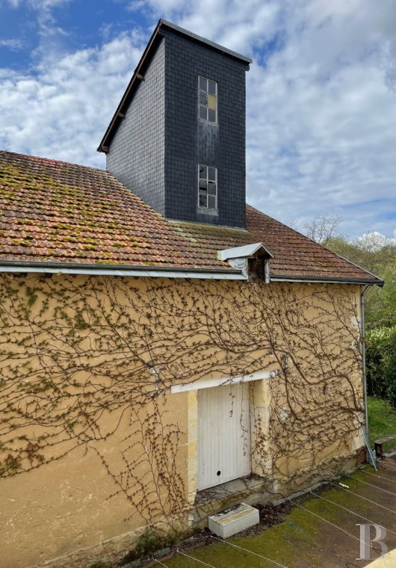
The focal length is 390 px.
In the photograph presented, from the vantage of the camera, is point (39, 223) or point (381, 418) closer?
point (39, 223)

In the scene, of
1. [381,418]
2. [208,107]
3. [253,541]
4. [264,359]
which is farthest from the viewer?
[381,418]

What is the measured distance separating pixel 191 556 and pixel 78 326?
418 cm

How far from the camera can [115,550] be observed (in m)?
6.14

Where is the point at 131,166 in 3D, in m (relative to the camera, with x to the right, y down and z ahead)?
(-1.77, -3.15, 10.54)

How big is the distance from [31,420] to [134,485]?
209 cm

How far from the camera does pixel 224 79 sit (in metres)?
10.4

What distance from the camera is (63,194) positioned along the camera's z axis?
8148 mm

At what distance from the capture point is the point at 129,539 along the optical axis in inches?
248

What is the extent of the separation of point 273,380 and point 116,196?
5.57 meters

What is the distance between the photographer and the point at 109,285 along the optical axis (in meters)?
6.28

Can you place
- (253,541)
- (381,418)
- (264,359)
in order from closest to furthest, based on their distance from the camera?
(253,541), (264,359), (381,418)

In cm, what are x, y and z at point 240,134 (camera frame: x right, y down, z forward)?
(115, -401, 1059)

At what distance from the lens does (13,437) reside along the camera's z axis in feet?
17.6

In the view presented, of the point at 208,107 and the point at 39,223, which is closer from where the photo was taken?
the point at 39,223

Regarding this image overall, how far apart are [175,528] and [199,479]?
1.07 m

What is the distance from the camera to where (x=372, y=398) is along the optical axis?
608 inches

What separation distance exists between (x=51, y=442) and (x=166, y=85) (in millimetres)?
8050

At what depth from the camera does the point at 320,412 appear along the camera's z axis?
9.23 m

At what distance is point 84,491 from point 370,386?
43.4 ft

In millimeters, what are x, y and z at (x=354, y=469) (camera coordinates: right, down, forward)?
(3919, 4648, 9859)

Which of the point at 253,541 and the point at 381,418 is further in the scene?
the point at 381,418

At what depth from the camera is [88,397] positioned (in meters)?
6.03
